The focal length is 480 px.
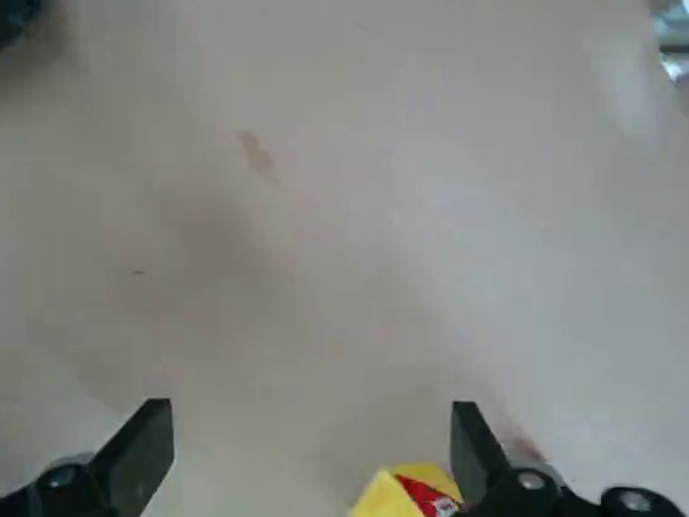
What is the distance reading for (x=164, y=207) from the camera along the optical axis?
553 mm

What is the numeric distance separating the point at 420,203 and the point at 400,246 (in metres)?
0.061

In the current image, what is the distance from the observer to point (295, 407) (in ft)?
2.230

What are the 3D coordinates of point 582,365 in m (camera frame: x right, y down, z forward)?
(0.352, 0.158, 0.702)

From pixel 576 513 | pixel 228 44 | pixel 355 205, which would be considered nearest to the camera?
pixel 576 513

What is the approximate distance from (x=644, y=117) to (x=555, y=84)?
4.94 inches

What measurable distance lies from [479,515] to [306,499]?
75.7cm

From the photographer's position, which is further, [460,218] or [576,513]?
[460,218]

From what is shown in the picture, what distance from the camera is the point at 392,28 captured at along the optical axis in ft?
1.646

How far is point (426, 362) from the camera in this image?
673mm

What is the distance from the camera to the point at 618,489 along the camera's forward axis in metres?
0.093

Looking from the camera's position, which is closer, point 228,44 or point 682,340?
point 228,44

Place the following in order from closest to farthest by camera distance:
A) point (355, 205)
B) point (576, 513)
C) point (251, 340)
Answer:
point (576, 513), point (355, 205), point (251, 340)

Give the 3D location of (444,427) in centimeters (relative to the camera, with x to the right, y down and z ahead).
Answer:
(15.2, 25.7, 72.2)

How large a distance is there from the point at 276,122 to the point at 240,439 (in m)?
0.456

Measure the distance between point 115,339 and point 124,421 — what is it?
134 mm

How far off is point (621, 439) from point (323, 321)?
53.8 centimetres

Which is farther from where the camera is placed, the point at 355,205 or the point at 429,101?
the point at 355,205

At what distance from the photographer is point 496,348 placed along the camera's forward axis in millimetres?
676

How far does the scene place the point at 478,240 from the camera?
0.609 m

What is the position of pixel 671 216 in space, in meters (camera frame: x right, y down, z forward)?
(0.430, -0.055, 0.621)

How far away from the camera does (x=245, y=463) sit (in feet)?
2.333

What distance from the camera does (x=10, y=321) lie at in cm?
58.8
